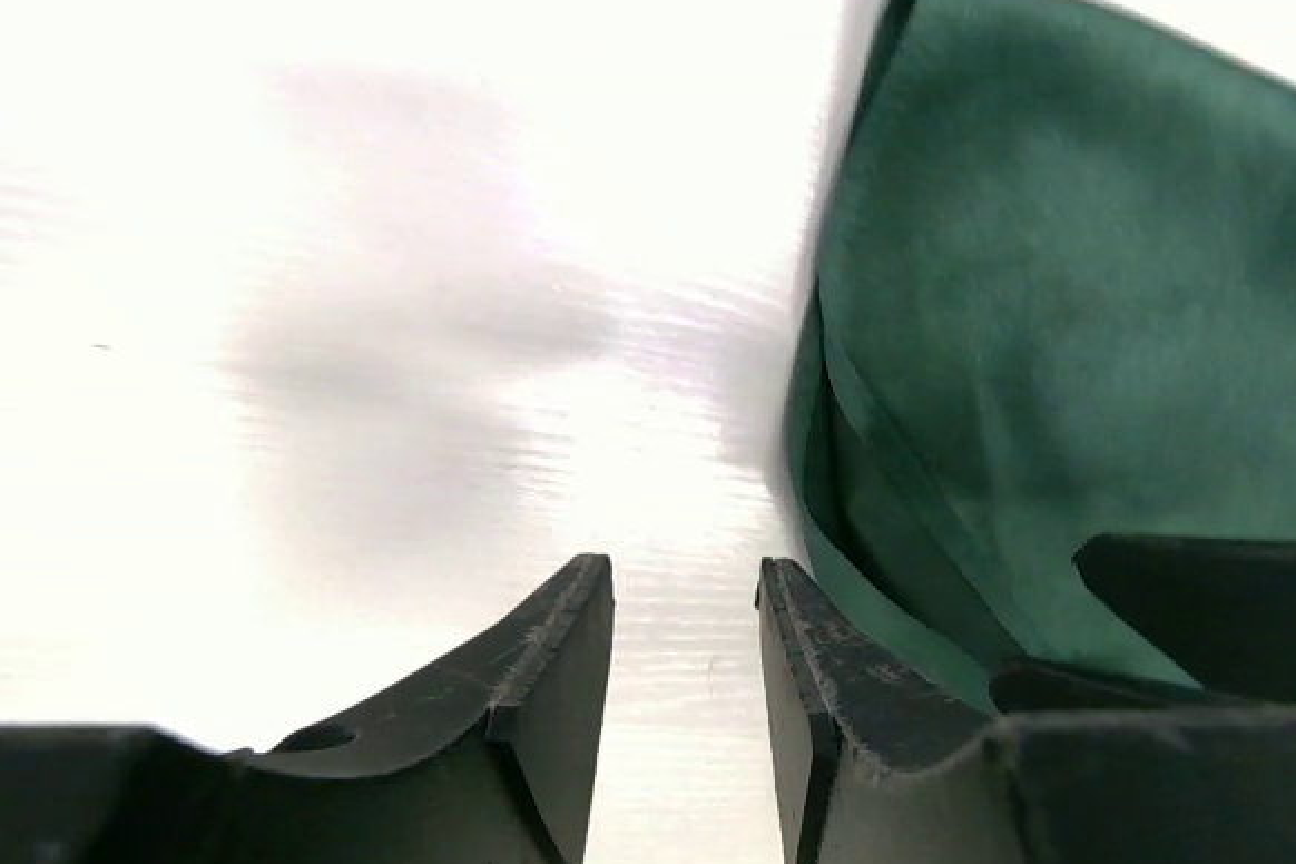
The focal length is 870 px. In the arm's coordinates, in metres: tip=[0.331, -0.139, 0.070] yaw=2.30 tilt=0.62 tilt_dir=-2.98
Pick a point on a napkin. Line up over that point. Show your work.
Napkin: at (1114, 312)
Going straight down, the gripper lands at: (600, 459)
Offset right in the picture ≈ 0.143 m
Offset up in the picture ≈ 0.025 m
Picture right, in the arm's axes = (cos(yaw), sin(yaw)) = (cos(2.30), sin(2.30)) = (-0.666, 0.746)
Picture up, in the arm's axes = (-sin(yaw), cos(yaw)) = (-0.746, -0.666)
Move = offset right × picture right + offset up × picture up = 0.143 × (-0.666, 0.746) + 0.025 × (-0.746, -0.666) = (-0.114, 0.090) m
New position = tip + move = (0.331, -0.139) + (-0.114, 0.090) = (0.217, -0.049) m
Length of the move = √((-0.114)² + 0.090²) = 0.145 m
Lined up before moving (within 0.02 m)? 0.145 ≥ 0.02, so no
